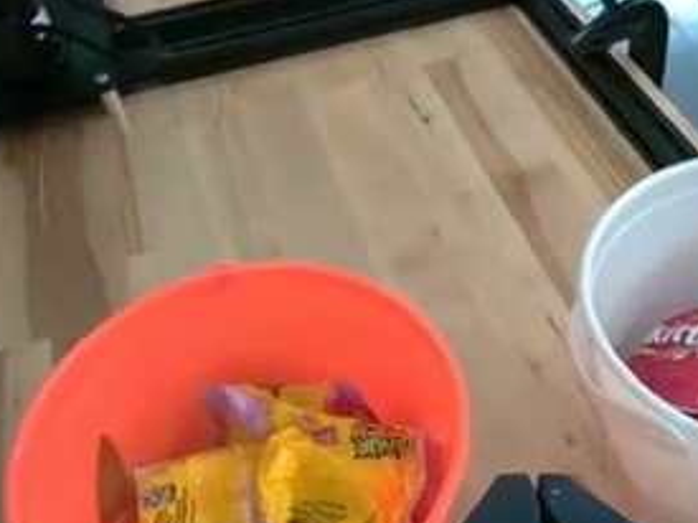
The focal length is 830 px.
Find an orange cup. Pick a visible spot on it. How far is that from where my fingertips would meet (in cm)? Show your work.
Where the fingertips would meet: at (545, 507), depth ≈ 10.9 cm
Orange cup: at (255, 321), depth ≈ 31.4 cm
Ahead = object depth - fingertip depth = 31.4 - 10.9 = 20.5 cm
Right of the fingertips ≈ -9.1 cm
Down from the fingertips ≈ -3.6 cm
Total distance = √(ahead² + right² + down²) = √(20.5² + (-9.1)² + (-3.6)²) = 22.7 cm
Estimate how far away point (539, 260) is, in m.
0.465
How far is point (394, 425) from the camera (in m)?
0.325
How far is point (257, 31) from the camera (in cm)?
60.6
